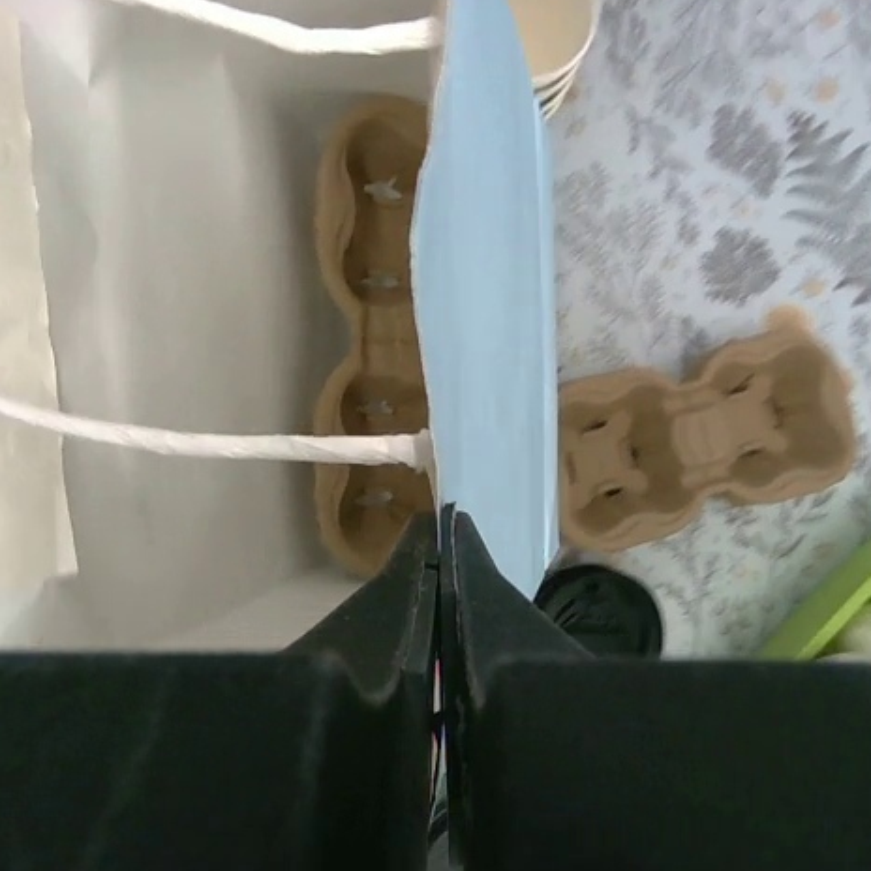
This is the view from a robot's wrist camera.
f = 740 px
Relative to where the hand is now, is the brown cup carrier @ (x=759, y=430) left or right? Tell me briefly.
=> From what I can see, right.
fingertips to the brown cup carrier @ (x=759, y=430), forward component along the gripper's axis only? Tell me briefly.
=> 24.8 centimeters.
